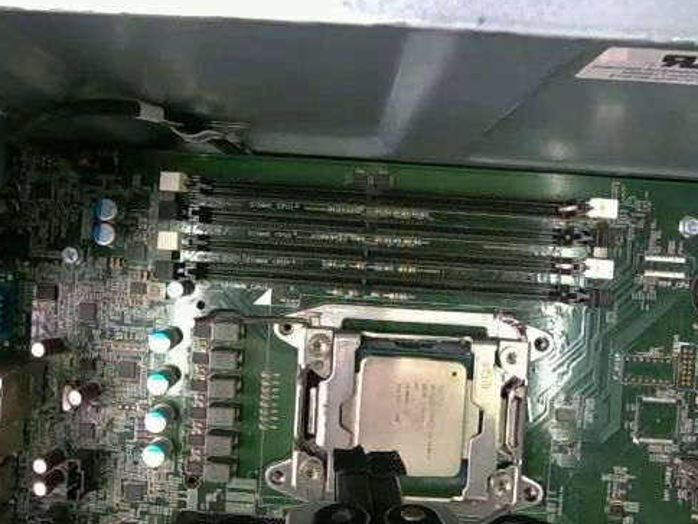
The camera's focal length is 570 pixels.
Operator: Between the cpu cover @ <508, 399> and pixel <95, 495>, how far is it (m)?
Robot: 0.158 m
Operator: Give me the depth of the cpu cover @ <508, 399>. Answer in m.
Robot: 0.207 m
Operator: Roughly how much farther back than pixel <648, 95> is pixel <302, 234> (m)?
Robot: 0.090 m
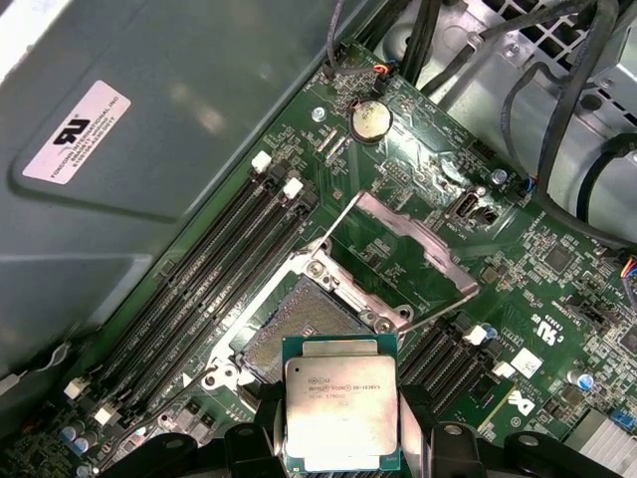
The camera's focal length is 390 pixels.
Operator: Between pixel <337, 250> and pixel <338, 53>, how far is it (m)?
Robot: 0.104 m
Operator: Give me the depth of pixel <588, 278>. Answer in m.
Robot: 0.206 m
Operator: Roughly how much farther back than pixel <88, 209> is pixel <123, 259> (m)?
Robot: 0.056 m
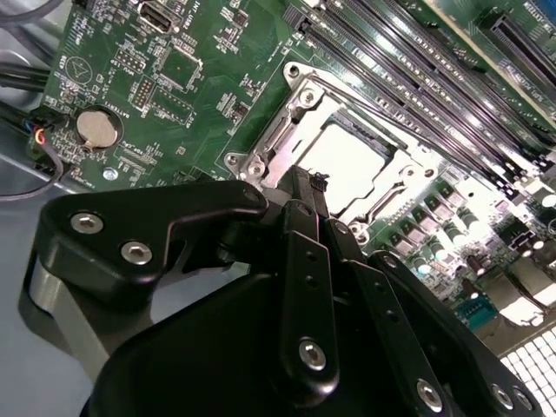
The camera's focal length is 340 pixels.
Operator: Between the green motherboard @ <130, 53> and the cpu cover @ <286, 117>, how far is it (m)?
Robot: 0.079 m
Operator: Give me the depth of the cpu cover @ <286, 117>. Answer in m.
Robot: 0.169 m
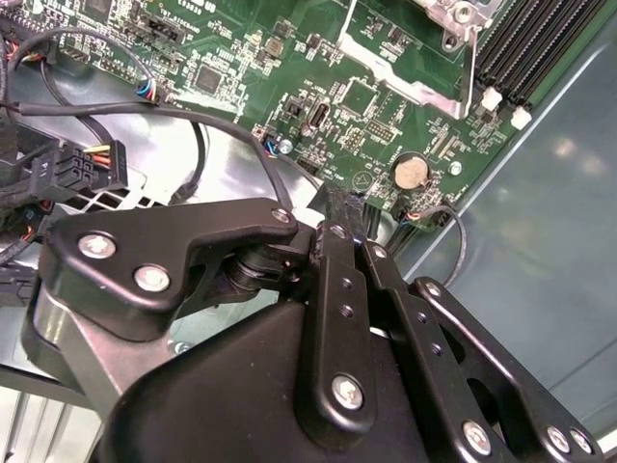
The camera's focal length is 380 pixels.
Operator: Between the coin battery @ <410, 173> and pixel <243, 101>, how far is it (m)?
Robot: 0.102 m
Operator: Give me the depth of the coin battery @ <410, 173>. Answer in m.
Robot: 0.220 m
